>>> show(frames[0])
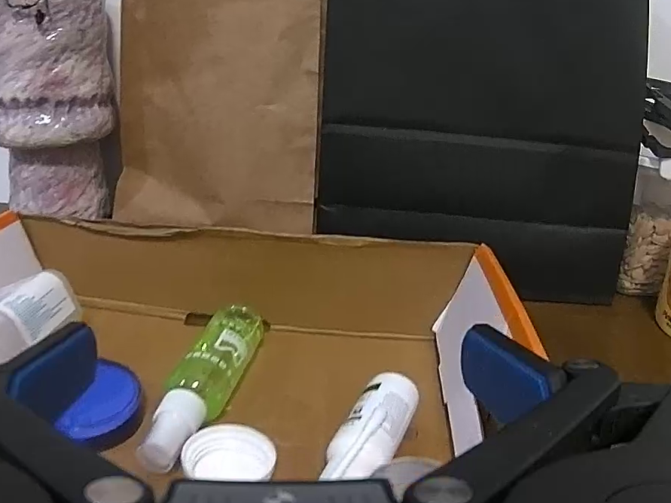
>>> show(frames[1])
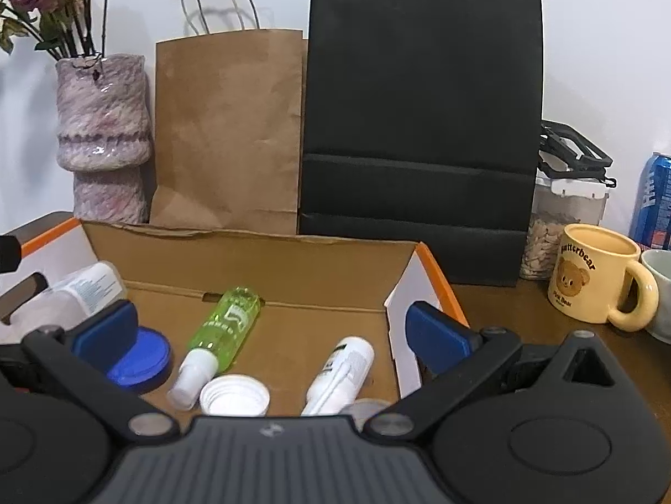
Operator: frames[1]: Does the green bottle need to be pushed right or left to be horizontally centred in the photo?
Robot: right
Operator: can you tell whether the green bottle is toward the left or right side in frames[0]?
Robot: left
